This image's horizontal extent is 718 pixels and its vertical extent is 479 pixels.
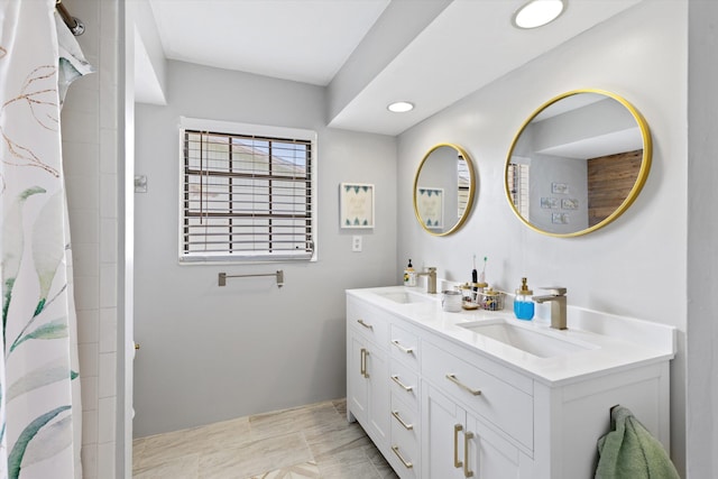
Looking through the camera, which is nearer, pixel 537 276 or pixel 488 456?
pixel 488 456

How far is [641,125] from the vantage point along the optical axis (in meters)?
1.20

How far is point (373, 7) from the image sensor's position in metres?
1.72

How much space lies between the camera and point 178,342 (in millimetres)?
2252

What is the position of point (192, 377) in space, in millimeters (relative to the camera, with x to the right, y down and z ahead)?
(-1074, 889, 2285)

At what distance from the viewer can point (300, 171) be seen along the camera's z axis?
8.37ft

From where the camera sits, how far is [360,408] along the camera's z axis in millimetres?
2162

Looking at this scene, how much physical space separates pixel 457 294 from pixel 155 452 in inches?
76.4

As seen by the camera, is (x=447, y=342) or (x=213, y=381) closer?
(x=447, y=342)

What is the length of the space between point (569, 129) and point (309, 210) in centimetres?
168

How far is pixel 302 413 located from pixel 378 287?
1019 millimetres

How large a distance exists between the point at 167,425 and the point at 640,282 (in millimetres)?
2607

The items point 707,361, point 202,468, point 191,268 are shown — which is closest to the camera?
point 707,361

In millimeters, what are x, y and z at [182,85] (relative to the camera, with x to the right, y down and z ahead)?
(-1116, -971, 2240)

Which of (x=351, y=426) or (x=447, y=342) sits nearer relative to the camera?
(x=447, y=342)

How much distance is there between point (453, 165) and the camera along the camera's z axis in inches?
83.5

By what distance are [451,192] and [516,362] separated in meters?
1.28

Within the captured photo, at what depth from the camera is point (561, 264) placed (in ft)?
4.89

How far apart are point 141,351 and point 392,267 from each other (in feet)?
5.83

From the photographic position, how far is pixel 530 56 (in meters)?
1.56

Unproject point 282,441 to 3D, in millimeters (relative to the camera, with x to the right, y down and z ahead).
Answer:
(-463, 1216, 2135)

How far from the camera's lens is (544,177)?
1553 mm

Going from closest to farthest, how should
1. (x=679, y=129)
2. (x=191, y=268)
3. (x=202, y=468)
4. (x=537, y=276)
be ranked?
1. (x=679, y=129)
2. (x=537, y=276)
3. (x=202, y=468)
4. (x=191, y=268)
